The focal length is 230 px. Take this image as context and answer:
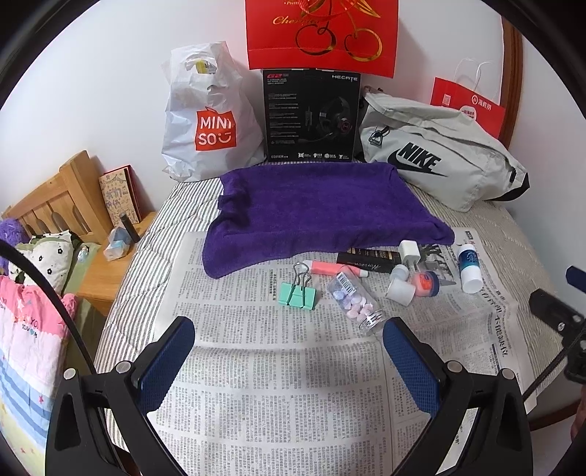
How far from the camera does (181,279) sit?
292mm

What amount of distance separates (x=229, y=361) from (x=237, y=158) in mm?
404

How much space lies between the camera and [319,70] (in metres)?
0.347

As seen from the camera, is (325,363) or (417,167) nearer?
(325,363)

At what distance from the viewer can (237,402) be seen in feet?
0.602

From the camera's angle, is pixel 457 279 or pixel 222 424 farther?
pixel 457 279

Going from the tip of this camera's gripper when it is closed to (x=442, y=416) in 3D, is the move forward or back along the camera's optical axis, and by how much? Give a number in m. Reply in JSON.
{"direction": "back", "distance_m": 0.090}

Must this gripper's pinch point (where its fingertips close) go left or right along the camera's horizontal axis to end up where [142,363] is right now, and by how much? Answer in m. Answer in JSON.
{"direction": "left", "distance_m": 0.055}

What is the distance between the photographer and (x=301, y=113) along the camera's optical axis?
0.426 metres

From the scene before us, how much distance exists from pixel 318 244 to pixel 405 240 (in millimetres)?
131

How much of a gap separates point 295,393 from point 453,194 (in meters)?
0.466

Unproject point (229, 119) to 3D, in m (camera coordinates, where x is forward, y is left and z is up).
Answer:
(0.360, 0.114, 0.254)

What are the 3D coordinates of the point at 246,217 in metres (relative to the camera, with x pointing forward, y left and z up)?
(0.366, 0.072, 0.061)

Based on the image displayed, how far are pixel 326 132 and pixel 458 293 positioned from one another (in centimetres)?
42.6

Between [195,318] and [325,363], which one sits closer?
[325,363]

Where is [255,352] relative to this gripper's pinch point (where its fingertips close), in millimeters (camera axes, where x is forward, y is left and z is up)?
(88, 35, -69)

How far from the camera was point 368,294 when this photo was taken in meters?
0.249

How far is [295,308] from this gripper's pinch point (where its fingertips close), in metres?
0.137

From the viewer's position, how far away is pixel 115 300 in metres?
0.272

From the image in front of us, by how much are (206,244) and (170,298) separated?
90mm

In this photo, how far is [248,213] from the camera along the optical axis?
1.238 feet

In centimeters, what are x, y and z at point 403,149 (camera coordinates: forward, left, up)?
(40.7, -24.8, 22.7)

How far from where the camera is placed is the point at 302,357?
0.696ft

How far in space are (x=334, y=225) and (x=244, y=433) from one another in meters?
0.312

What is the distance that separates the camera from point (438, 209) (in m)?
0.392

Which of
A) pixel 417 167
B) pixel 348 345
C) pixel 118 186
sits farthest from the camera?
pixel 118 186

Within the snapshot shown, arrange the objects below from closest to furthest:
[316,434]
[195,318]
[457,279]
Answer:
1. [316,434]
2. [195,318]
3. [457,279]
